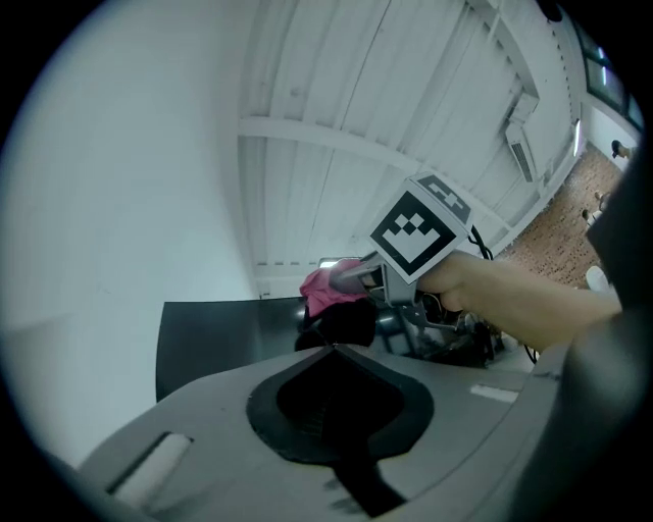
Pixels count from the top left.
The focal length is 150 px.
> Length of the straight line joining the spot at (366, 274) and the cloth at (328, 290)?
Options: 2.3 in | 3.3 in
3.3 in
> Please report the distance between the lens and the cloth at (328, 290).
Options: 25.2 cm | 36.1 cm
25.2 cm
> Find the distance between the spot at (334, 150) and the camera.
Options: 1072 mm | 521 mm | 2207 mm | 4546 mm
1072 mm
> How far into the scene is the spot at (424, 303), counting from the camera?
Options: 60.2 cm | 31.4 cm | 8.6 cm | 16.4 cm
16.4 cm
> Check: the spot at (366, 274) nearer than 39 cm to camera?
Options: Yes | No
Yes
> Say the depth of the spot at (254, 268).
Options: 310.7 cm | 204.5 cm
204.5 cm
